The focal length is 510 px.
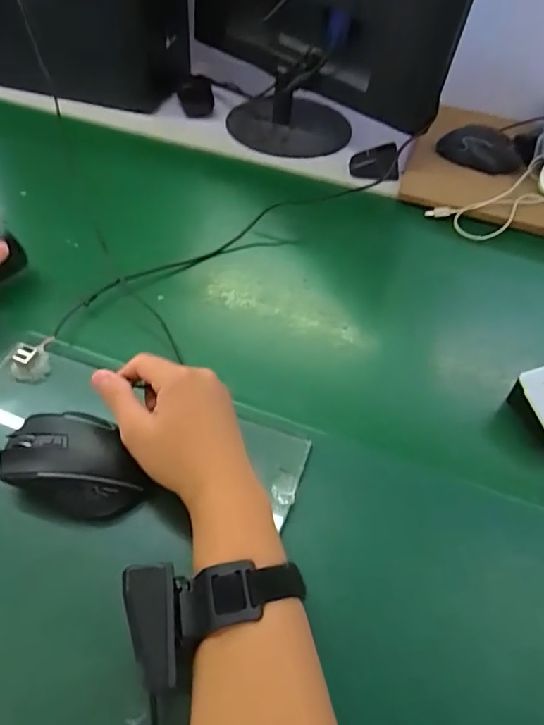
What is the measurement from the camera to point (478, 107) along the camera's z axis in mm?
829

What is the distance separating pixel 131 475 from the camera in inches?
15.30

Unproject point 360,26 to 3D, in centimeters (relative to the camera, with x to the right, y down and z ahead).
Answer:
(10.8, -41.3, 62.2)

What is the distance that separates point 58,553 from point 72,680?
0.275 feet

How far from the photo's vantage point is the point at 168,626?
304 mm

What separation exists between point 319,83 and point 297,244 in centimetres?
25.8

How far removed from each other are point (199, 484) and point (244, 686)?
126 mm

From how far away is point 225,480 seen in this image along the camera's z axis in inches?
14.14

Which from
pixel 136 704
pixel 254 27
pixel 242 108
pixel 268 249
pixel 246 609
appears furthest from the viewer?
pixel 242 108

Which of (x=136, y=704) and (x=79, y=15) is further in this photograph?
(x=79, y=15)

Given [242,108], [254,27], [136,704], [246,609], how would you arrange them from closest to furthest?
[246,609] < [136,704] < [254,27] < [242,108]

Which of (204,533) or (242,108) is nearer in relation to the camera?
(204,533)

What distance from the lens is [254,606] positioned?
11.77 inches

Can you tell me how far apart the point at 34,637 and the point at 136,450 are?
145mm

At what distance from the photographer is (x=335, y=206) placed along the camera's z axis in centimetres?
63.6

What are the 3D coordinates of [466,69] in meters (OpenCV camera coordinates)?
(0.305, -0.461, 0.798)

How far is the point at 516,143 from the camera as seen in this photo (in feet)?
2.346

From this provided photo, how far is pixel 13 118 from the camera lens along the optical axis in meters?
0.788

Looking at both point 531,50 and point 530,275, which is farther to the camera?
point 531,50

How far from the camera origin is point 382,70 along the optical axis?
0.647 meters

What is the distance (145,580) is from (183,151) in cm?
62.3

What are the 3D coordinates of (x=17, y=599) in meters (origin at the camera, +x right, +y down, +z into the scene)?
(-0.181, 0.168, 0.361)

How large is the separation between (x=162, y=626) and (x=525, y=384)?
1.158ft
